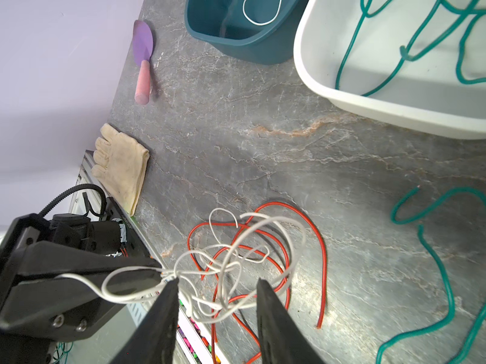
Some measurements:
<question>To move the pink handle farther from the middle of the picture, which way would it have to go, left or right?</question>
<answer>Left.</answer>
<question>Suppose the left side of the image were blacked out. Would the pink handle be hidden?</question>
<answer>Yes.</answer>
<question>A puck slides from the white tub located at column 425, row 101 horizontally toward the left border of the image. Will it go over the image's central vertical line?</question>
<answer>Yes.</answer>
